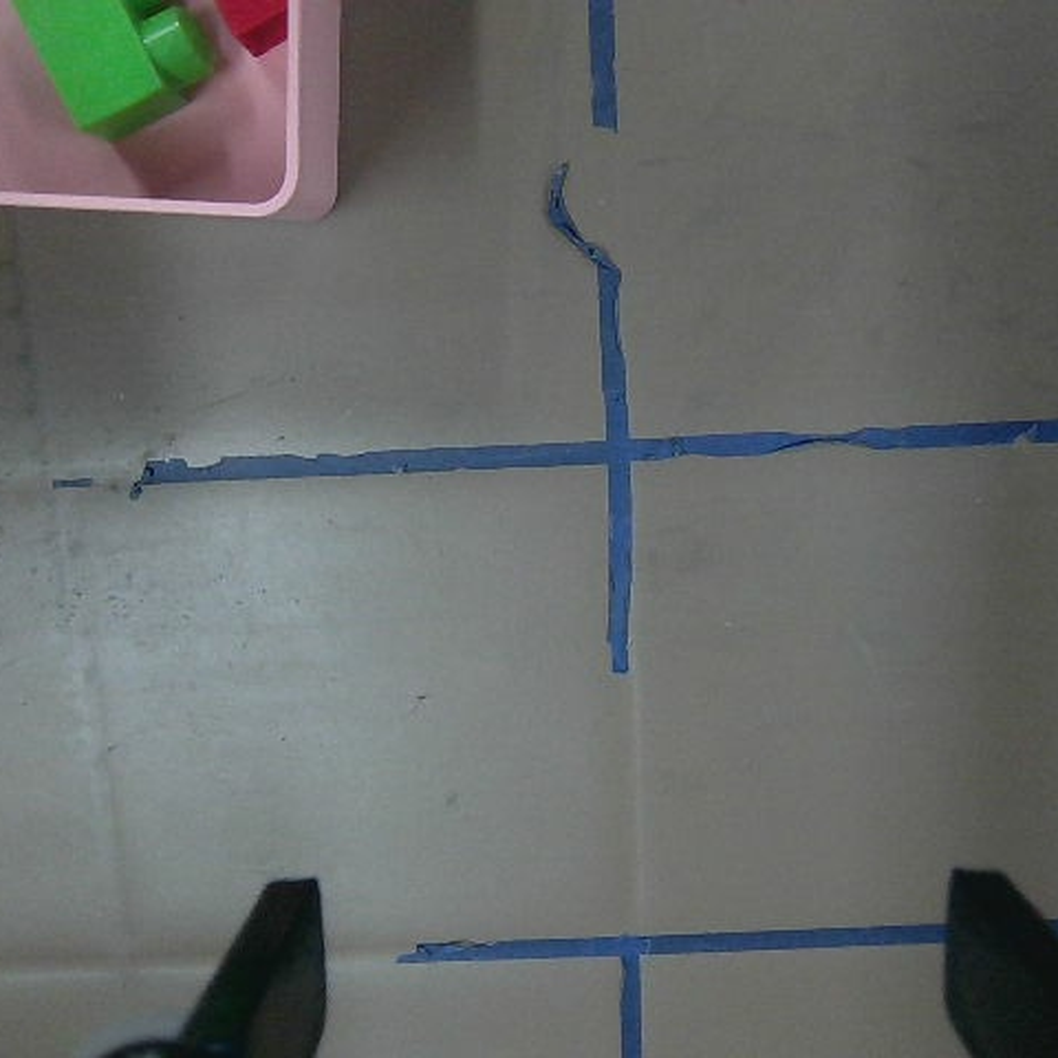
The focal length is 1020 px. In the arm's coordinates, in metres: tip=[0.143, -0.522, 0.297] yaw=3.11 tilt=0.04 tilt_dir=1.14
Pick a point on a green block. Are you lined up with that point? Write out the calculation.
Green block: pixel (120, 56)
Going straight down, the gripper lands at: (592, 574)
Error right in the image ≈ -0.178 m
Error up in the image ≈ 0.208 m
Image right, in the arm's axes = (cos(yaw), sin(yaw)) = (cos(3.11), sin(3.11)) = (-1.000, 0.032)
Image up, in the arm's axes = (-sin(yaw), cos(yaw)) = (-0.032, -1.000)
Move = error right × image right + error up × image up = -0.178 × (-1.000, 0.032) + 0.208 × (-0.032, -1.000) = (0.171, -0.214) m
New position = tip + move = (0.143, -0.522) + (0.171, -0.214) = (0.314, -0.736) m
Distance to move = √(0.171² + (-0.214)²) = 0.274 m
Lined up (within 0.02 m)? 0.274 ≥ 0.02, so no
